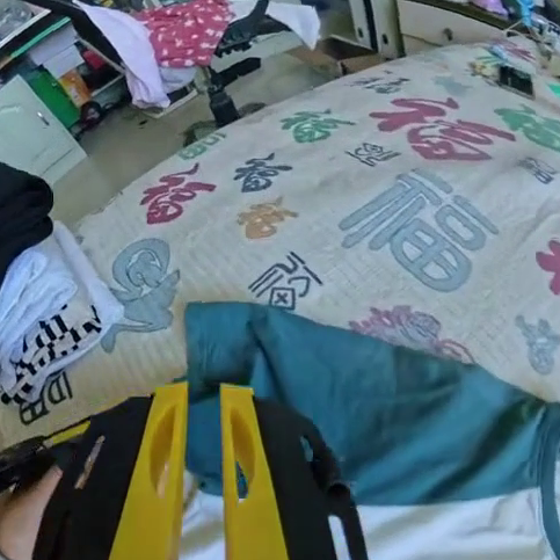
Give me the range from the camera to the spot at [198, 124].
It's 1.255 m away.

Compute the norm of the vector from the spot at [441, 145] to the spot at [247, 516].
It comes to 0.511 m.

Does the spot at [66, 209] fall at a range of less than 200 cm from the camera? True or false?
True

